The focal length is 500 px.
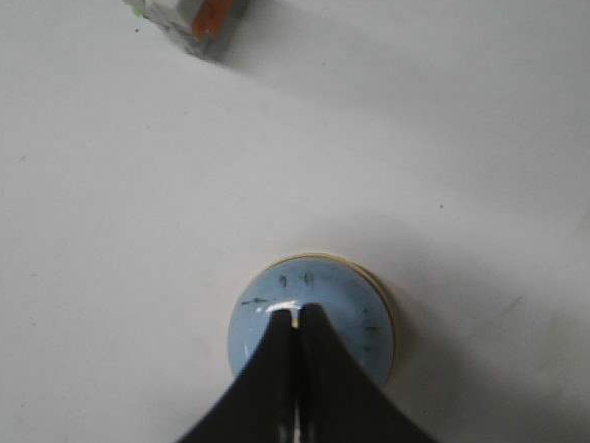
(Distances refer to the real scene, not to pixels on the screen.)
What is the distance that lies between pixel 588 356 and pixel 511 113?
96mm

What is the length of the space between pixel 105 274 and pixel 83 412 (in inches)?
2.17

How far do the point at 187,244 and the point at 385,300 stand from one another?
84mm

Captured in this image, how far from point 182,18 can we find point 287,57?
0.051 m

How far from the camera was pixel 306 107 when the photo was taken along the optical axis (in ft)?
0.691

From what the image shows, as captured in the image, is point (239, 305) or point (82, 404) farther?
point (82, 404)

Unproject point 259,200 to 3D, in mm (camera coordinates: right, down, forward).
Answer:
(-15, -9, 208)

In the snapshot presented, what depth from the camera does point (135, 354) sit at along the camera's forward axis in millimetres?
206

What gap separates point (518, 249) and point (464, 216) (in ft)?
0.076

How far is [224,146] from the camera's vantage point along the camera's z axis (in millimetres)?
213

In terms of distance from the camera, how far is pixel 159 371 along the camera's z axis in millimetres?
204

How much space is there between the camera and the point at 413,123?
205 mm

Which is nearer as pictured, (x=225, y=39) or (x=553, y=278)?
(x=553, y=278)

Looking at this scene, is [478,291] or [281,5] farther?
[281,5]

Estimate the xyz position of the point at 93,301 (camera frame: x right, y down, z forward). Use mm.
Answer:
(-84, 33, 211)

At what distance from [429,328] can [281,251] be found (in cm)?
6.5

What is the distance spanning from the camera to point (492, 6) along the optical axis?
20.7 centimetres

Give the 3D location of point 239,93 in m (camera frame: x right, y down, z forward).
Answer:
(-0.024, -0.055, 0.215)

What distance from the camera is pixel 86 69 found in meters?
0.224

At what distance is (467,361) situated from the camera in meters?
0.192

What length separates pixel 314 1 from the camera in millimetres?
216
